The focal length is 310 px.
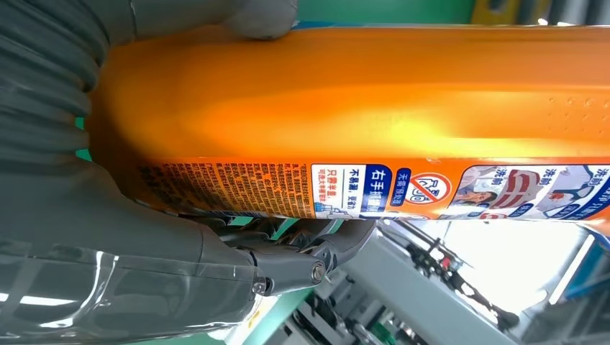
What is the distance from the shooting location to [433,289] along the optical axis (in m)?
1.05

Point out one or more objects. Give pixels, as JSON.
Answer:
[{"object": "orange bottle", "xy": [345, 100]}]
